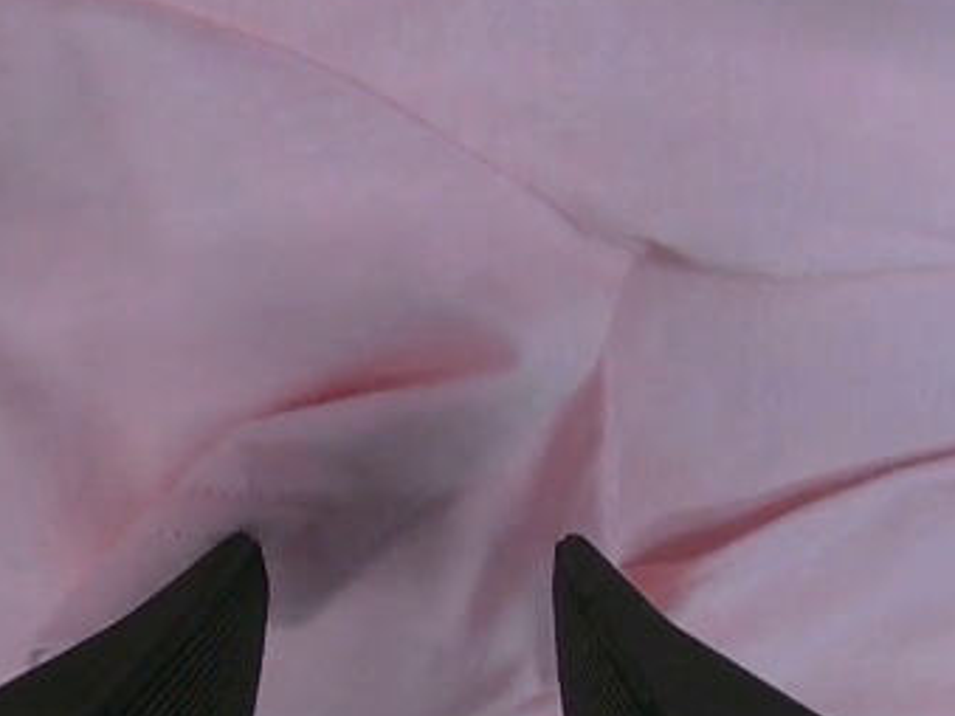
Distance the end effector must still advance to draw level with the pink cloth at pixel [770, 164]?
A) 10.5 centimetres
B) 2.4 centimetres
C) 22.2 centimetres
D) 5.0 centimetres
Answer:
D
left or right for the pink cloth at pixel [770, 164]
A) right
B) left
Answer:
A
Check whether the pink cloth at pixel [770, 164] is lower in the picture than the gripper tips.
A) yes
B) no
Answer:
B
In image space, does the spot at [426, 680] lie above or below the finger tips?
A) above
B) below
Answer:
B
